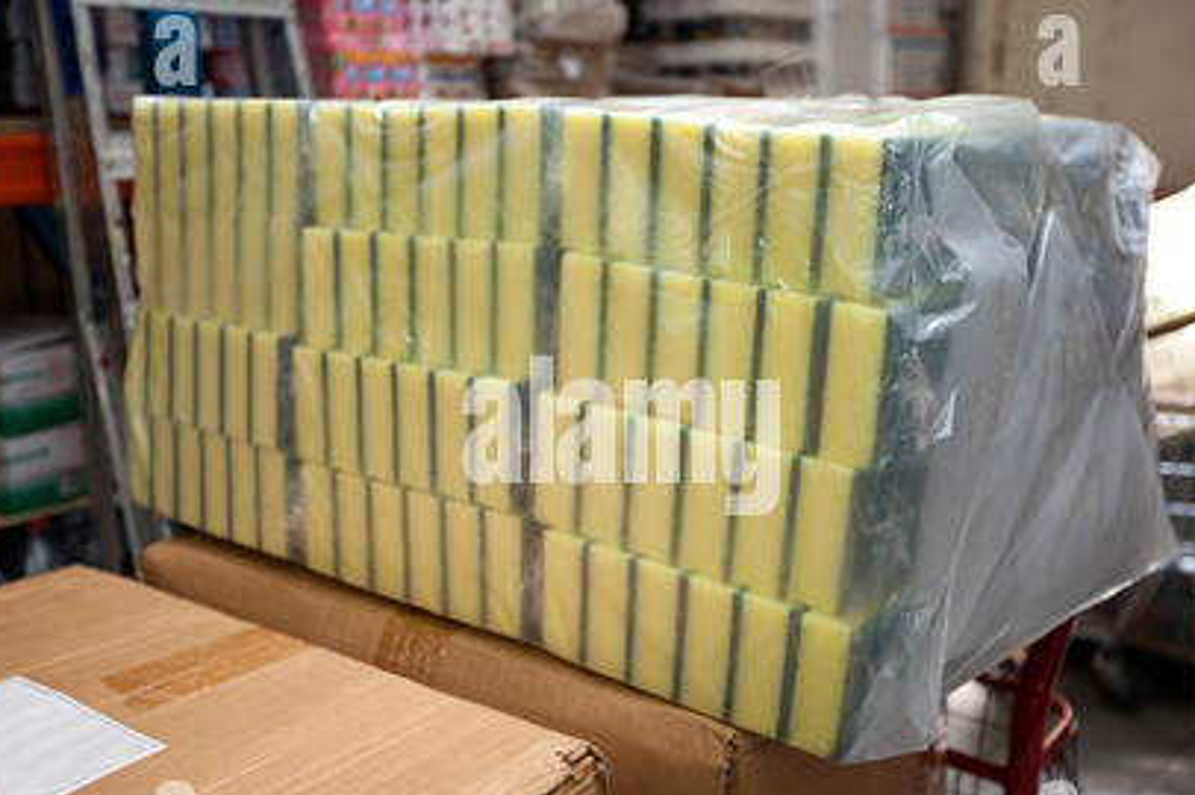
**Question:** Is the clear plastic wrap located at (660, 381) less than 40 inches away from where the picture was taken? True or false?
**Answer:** True

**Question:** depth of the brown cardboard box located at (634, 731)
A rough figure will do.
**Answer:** Around 35 inches

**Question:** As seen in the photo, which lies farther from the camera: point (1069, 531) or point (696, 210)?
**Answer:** Point (1069, 531)

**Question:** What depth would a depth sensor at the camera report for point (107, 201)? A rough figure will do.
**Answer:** Around 52 inches

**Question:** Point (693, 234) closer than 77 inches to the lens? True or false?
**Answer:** True

